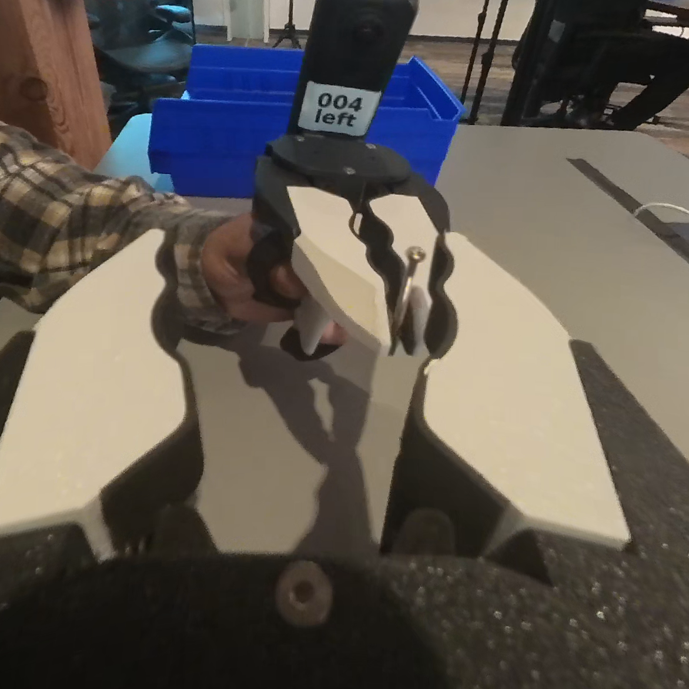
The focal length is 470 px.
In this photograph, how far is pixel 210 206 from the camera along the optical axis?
44.9 centimetres

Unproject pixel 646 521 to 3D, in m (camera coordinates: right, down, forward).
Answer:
(0.038, 0.021, 0.068)

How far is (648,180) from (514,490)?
663 millimetres

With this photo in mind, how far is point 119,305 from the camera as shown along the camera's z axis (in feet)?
0.301

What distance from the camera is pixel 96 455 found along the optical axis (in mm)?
67

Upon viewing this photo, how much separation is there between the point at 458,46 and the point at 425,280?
521.1 cm

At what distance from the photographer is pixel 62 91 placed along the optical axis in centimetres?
60.4

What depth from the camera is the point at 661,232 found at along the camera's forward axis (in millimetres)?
493

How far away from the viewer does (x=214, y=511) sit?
24.7 centimetres

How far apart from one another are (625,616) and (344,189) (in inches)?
7.61

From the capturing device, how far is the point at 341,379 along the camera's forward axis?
0.313 metres

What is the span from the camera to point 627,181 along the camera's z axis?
0.577m

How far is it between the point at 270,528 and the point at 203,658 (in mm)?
205

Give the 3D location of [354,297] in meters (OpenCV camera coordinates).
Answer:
(0.003, -0.018, 0.163)
